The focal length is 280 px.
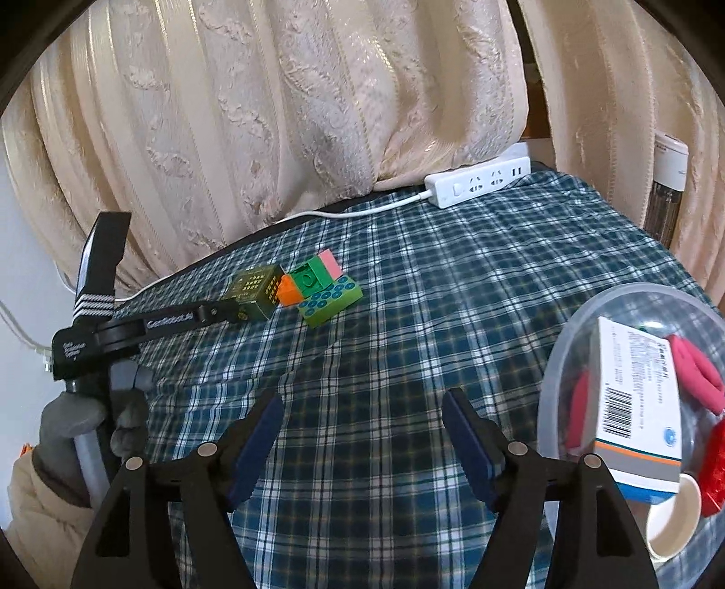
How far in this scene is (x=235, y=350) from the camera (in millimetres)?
275

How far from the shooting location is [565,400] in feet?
0.388

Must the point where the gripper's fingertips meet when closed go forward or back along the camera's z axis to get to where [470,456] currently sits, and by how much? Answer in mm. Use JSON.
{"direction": "back", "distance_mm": 50}

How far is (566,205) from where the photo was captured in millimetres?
278

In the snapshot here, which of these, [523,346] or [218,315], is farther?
[218,315]

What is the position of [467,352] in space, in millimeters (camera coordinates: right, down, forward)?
(74, 25, 191)

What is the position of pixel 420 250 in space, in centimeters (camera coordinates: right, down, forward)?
(6.2, -7.5, 29.9)

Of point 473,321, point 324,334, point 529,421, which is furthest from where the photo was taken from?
point 324,334

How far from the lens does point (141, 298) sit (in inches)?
20.84

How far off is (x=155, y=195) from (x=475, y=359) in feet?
1.954

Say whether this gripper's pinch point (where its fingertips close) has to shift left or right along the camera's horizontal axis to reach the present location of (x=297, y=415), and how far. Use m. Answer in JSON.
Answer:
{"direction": "left", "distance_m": 0.051}

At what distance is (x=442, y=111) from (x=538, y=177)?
0.593ft

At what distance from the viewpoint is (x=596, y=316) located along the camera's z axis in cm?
13.7

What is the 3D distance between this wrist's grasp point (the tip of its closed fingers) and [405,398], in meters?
0.062

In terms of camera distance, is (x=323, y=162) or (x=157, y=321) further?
(x=323, y=162)

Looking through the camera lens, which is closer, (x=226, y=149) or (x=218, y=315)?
(x=218, y=315)

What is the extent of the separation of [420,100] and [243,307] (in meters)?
0.406

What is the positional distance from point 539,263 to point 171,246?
66.4 cm

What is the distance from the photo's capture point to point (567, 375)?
124 mm

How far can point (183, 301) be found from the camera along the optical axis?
1.377 ft

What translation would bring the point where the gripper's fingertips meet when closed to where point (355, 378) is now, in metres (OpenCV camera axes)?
(-0.008, 0.008, 0.078)

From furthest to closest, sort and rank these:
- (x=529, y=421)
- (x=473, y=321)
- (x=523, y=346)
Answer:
1. (x=473, y=321)
2. (x=523, y=346)
3. (x=529, y=421)

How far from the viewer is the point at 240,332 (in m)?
0.294

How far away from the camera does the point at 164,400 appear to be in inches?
9.85

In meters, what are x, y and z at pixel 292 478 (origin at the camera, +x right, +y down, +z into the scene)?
(-0.049, 0.108, 0.162)

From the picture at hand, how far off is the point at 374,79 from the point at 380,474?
0.449 meters

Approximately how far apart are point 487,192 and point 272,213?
0.371m
